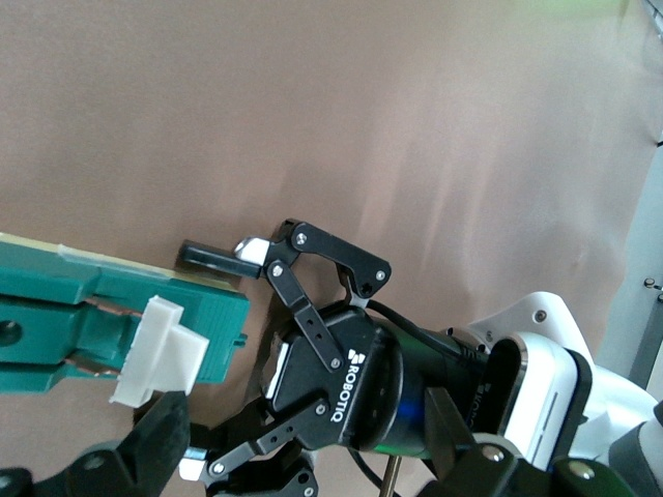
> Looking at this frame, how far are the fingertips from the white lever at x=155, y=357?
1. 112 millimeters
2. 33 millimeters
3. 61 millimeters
3. 61 millimeters
